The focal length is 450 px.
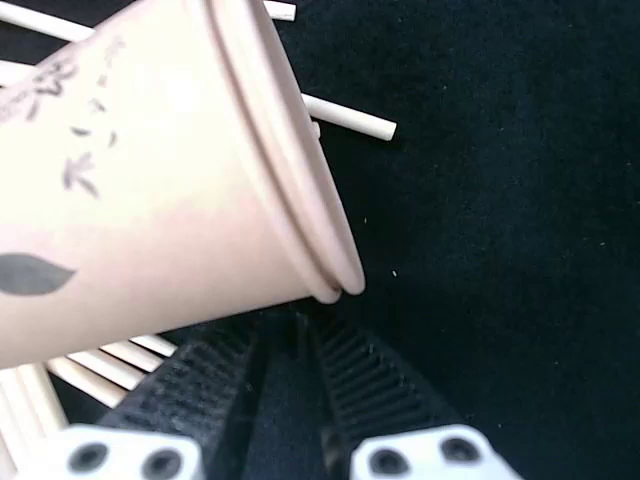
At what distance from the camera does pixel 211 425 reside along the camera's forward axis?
3.26 inches

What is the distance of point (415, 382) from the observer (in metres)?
0.096

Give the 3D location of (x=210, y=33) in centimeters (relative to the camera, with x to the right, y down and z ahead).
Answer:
(-1.8, -3.4, 7.8)

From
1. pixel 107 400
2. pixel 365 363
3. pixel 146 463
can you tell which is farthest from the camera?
pixel 107 400

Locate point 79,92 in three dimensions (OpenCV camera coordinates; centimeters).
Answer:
(-4.6, -2.8, 8.9)

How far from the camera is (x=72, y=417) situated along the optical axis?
139mm

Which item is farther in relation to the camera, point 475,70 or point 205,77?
point 475,70

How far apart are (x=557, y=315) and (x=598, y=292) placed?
0.048 feet

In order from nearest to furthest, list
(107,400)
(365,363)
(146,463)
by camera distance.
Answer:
(146,463) → (365,363) → (107,400)

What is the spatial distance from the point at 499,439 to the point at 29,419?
14.5cm

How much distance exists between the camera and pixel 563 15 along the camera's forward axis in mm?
140

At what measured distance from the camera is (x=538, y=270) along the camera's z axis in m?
0.143

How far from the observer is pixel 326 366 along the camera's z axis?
3.96 inches

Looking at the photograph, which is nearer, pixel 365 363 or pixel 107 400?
pixel 365 363

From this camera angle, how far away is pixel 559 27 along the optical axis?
0.460 ft

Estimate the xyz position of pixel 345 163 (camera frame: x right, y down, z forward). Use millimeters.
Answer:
(10, -22, 145)

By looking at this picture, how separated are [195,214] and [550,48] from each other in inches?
4.82

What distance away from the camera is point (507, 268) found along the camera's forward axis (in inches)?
5.65

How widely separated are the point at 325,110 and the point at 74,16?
86mm

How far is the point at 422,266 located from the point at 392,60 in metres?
0.065

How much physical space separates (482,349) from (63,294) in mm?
119

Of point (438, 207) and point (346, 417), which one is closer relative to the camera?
point (346, 417)

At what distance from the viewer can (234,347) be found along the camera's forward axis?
0.103 meters
